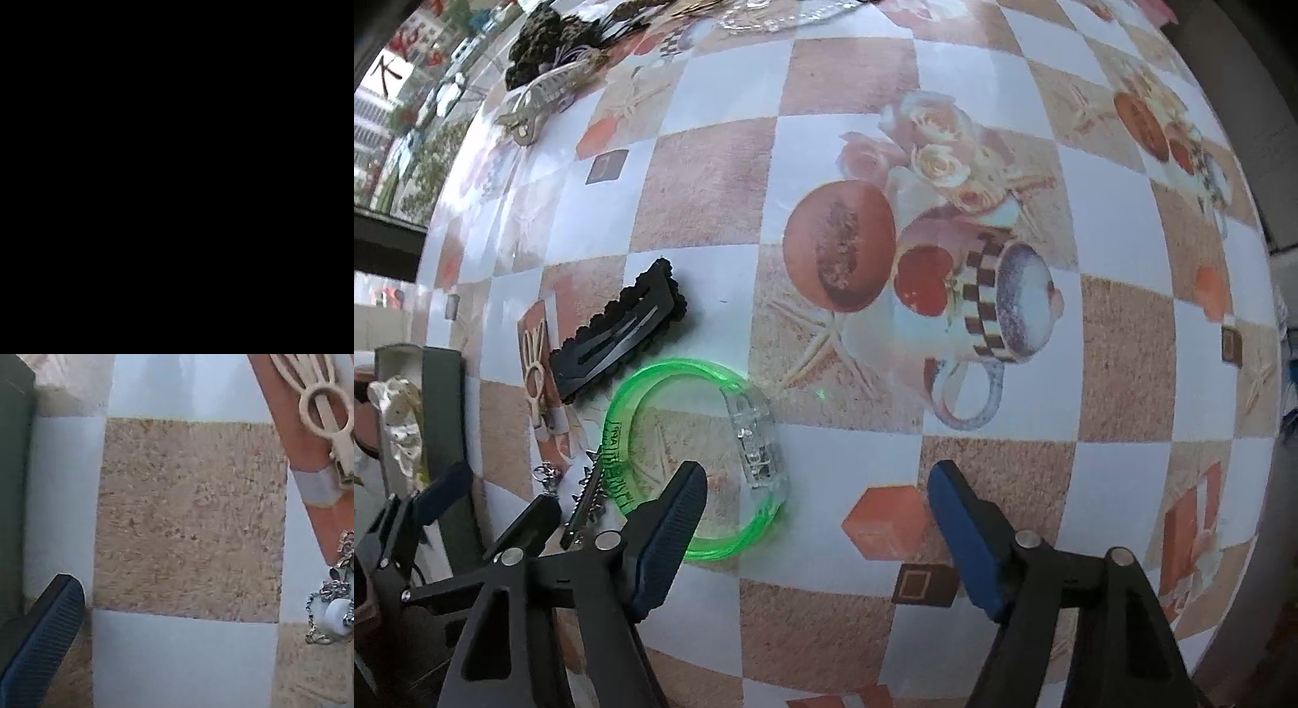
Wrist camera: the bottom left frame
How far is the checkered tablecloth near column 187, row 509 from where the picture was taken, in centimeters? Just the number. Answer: 12.6
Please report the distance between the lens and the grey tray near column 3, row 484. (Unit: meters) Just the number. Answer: 0.118
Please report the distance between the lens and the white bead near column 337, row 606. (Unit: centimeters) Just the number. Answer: 11.8
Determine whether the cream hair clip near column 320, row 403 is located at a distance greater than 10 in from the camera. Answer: No.
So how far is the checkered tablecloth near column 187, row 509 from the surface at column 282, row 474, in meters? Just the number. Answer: 0.033
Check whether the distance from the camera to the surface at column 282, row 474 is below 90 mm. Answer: No.
